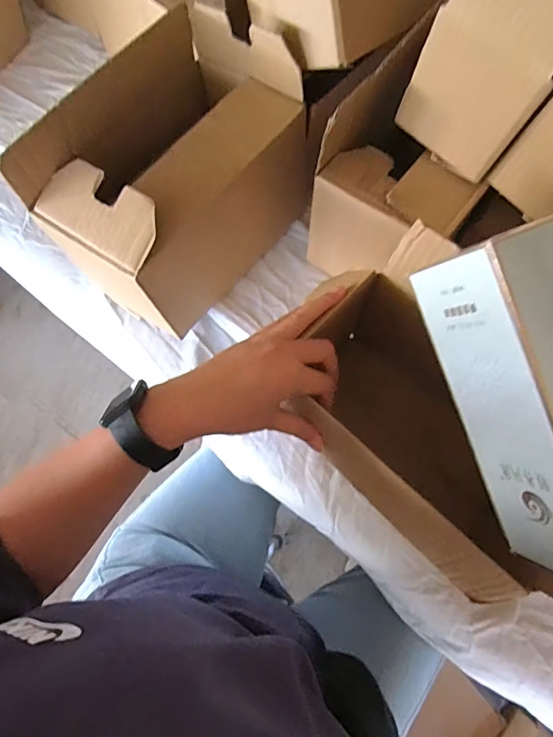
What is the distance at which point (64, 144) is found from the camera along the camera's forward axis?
39.3cm

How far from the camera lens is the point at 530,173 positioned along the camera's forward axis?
0.374 metres

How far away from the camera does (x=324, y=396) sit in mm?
375

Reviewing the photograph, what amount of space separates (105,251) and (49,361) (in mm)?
907

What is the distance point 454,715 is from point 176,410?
38.30 inches

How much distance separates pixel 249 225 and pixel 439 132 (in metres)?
0.204

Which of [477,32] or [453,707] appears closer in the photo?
[477,32]

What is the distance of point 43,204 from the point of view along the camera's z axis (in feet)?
1.337

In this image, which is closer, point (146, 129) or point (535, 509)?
point (535, 509)

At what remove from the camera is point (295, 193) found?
1.793 ft

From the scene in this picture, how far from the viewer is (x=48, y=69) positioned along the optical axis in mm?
670

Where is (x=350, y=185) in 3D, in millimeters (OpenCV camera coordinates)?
(68, -169, 421)

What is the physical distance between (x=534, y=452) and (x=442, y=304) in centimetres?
9.8

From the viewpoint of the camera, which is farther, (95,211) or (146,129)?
(146,129)

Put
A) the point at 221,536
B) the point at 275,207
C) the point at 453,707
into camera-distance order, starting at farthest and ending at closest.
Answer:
the point at 453,707
the point at 221,536
the point at 275,207

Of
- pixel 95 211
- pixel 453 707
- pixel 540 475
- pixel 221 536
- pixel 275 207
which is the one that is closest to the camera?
pixel 540 475

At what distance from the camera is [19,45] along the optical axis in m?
0.662

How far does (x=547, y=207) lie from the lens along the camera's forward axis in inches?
15.15

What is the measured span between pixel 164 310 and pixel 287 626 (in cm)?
33.0

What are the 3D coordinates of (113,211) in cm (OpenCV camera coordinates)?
(-13.9, -13.5, 38.8)

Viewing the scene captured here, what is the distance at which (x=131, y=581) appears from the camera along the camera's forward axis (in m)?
0.480

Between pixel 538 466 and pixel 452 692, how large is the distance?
3.029ft

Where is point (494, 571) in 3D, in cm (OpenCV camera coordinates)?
(15.3, 14.2, 33.2)
